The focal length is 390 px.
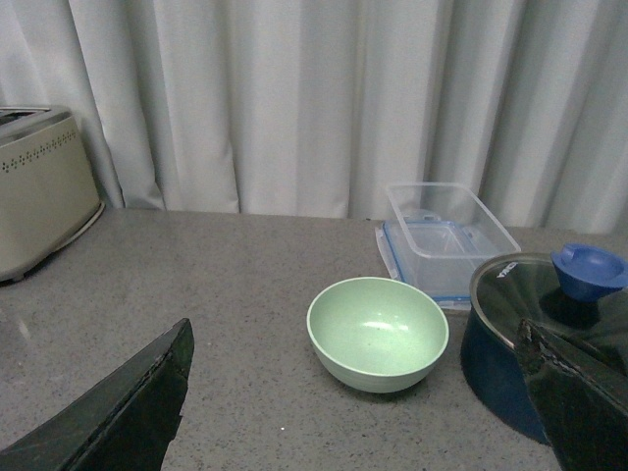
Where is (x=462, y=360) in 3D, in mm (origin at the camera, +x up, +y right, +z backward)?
(-123, 151, -398)

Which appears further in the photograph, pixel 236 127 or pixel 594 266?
pixel 236 127

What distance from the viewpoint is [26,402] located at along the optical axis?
36.7cm

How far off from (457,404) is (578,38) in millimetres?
501

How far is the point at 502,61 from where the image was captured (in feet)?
1.780

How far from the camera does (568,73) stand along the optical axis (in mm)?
540

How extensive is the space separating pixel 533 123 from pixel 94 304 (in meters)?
0.674

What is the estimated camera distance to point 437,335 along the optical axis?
15.07 inches

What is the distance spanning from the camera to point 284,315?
1.542 ft

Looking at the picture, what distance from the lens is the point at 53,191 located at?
572mm

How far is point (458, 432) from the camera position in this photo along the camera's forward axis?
1.112 feet

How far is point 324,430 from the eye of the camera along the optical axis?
34.0cm

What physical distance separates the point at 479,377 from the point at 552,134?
1.377ft

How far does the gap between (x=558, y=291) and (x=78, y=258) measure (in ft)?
2.043

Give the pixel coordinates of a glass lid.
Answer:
[549,329]

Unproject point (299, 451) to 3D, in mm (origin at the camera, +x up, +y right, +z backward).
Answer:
(-176, -12, -323)

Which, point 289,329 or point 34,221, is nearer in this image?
point 289,329

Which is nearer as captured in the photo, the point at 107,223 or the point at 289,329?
the point at 289,329

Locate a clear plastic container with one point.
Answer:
(446,240)
